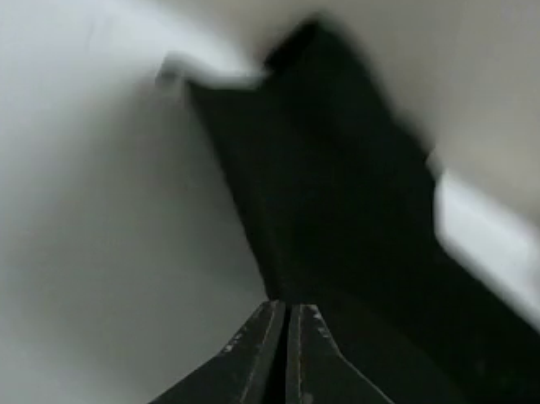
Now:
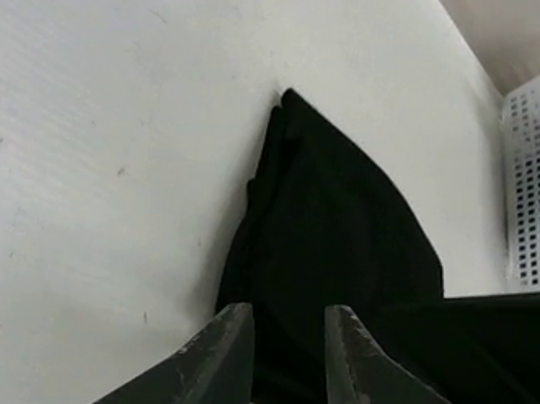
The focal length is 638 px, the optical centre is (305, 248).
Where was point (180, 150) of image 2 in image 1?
out of view
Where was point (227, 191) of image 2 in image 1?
out of view
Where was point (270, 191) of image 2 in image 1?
out of view
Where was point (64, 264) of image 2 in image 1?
out of view
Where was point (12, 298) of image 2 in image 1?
out of view
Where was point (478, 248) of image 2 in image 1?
out of view
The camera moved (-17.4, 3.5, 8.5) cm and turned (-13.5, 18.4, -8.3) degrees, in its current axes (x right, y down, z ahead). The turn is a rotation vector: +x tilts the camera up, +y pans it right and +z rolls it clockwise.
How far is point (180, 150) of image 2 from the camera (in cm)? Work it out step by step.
Match in image 1: out of view, so can't triangulate
Depth ≈ 31.0 cm
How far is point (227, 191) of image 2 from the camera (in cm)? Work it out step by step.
Match in image 1: out of view, so can't triangulate
Depth ≈ 33.6 cm
